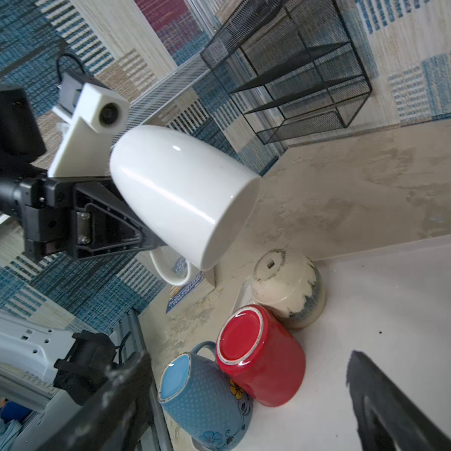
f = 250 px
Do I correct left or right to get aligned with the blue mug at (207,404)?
Left
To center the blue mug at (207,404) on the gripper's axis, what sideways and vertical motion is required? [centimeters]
4.6 cm left; 21.6 cm down
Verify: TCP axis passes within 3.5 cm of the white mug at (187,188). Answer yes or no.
No
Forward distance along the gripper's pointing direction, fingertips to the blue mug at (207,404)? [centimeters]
10.9 cm
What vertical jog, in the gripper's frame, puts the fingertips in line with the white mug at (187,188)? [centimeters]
3.2 cm up
